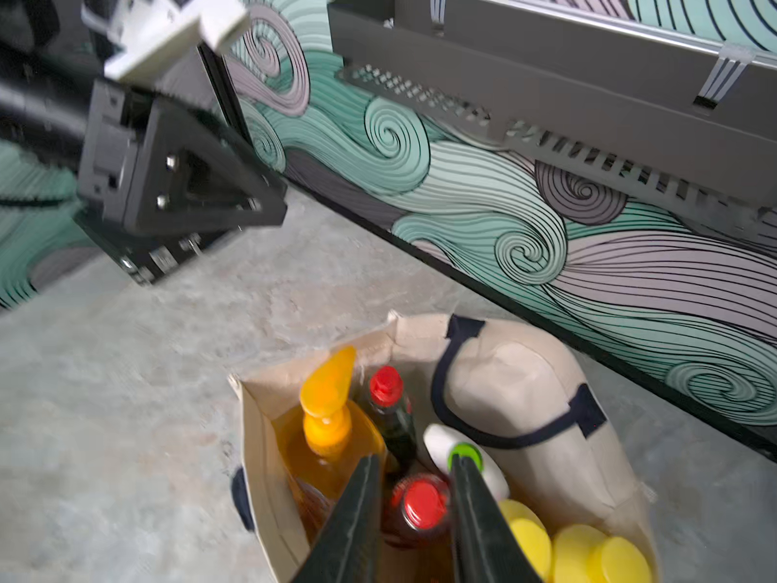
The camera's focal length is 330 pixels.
Find the true width of the yellow cap located at [323, 395]. [cm] About 3.1 centimeters.
How long is the yellow cap located at [323, 395] at its longest point in cm? It comes to about 7.2 centimeters.
farther from camera: the yellow cap located at [323, 395] or the white bottle located at [443, 442]? The white bottle is more distant.
